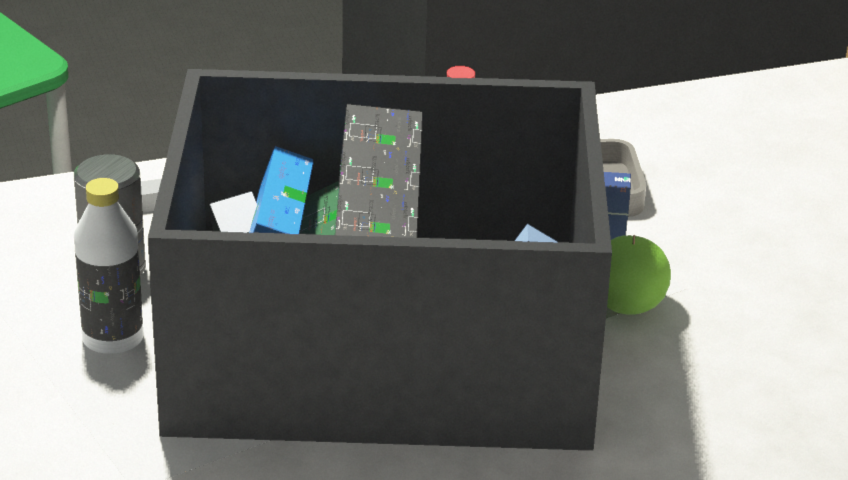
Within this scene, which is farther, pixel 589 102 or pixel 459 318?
pixel 589 102

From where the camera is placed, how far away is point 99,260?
75.26 inches

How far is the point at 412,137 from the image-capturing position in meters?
1.919

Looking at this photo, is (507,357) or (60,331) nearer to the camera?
(507,357)

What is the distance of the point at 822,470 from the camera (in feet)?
6.083

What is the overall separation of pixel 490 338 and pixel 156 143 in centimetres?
194.3

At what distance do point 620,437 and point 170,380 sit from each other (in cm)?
41.9

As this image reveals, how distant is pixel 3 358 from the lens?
6.437 feet

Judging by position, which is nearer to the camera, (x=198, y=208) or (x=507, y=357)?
(x=507, y=357)

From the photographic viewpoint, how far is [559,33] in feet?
10.569

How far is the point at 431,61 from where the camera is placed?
317.2 cm

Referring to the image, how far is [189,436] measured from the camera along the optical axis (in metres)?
1.869

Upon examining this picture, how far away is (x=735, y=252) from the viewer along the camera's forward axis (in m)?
2.148

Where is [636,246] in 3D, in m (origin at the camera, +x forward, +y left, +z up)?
(2.017, -0.211, -0.006)

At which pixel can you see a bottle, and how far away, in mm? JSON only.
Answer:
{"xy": [108, 272], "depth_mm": 1919}

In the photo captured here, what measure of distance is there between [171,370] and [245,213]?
0.204 m

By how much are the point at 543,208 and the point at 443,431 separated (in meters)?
0.309

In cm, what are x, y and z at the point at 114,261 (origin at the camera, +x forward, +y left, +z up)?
(191.5, 29.2, -2.0)
